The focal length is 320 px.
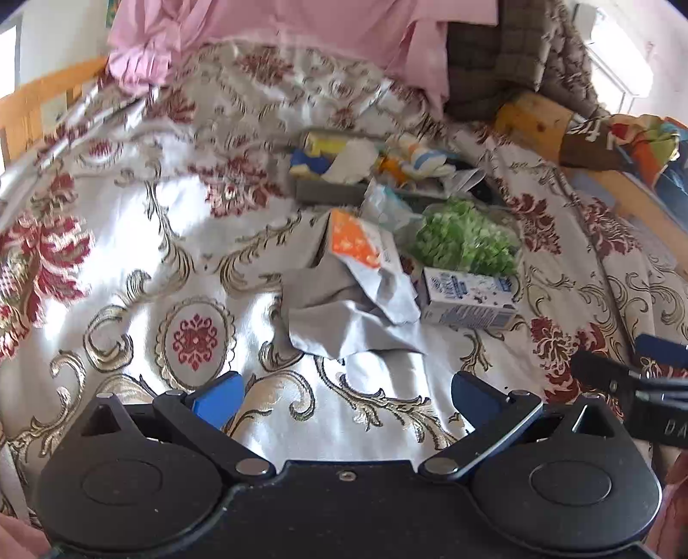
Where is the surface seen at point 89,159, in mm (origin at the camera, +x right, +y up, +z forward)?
(-303, 161, 259)

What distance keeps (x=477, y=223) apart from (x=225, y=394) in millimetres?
395

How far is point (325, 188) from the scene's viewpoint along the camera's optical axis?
1.447 feet

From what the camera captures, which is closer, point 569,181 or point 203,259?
point 203,259

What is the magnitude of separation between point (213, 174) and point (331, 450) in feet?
1.15

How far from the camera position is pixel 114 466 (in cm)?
4.8

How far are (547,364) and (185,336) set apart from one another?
374 mm

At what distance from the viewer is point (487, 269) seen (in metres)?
0.38

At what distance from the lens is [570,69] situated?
2.113 feet

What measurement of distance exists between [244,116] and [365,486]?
66.9cm

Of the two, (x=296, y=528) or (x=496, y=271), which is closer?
(x=296, y=528)

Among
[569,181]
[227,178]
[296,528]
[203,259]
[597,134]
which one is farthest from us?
[569,181]

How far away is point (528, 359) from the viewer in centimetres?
32.1

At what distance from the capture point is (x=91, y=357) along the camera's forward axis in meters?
0.17

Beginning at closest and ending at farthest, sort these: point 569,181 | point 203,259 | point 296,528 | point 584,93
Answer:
point 296,528 < point 203,259 < point 569,181 < point 584,93

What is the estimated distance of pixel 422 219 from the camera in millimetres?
373

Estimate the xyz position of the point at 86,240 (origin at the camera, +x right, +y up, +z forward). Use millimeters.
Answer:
(-228, 49, 208)

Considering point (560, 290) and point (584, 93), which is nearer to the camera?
point (560, 290)

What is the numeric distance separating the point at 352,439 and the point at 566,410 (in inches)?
6.11

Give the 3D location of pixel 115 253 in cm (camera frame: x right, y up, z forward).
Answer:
(-20.9, 3.8, 23.2)

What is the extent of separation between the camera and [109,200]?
239 millimetres

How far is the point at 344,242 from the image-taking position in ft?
1.04

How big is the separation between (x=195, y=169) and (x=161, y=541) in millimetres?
472
